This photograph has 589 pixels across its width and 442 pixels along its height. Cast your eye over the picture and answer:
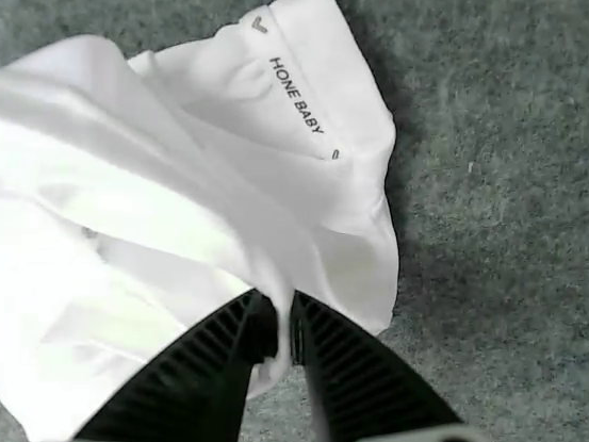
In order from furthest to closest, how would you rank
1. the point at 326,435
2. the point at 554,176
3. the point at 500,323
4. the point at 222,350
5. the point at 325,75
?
the point at 500,323, the point at 554,176, the point at 325,75, the point at 222,350, the point at 326,435

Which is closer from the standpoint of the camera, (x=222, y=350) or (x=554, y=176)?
(x=222, y=350)

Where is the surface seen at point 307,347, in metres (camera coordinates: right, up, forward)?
(0.003, -0.028, 0.106)

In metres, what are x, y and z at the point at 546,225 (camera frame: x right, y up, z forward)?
(0.097, -0.002, 0.186)

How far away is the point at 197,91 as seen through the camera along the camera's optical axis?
159 mm

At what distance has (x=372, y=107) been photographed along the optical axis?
157mm

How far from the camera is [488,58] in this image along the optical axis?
0.163 meters

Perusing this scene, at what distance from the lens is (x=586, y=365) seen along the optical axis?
21.4cm

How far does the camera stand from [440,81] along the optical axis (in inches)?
6.54

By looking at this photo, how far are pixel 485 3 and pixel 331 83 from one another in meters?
0.056

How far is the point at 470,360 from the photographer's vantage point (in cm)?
21.4

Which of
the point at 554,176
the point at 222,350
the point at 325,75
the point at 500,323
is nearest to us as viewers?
the point at 222,350

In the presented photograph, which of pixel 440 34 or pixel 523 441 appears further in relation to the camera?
pixel 523 441

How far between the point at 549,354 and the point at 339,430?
0.550 feet

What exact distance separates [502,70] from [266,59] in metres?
0.080

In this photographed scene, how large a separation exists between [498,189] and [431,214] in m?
0.026

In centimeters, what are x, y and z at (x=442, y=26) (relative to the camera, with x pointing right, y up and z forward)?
(4.9, 6.4, 16.0)

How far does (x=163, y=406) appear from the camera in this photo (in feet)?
0.287

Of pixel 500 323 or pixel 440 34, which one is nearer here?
pixel 440 34

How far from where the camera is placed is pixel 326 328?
111 mm

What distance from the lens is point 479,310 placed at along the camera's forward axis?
0.667 ft

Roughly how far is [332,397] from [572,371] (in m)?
0.175

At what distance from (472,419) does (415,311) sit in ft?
0.220
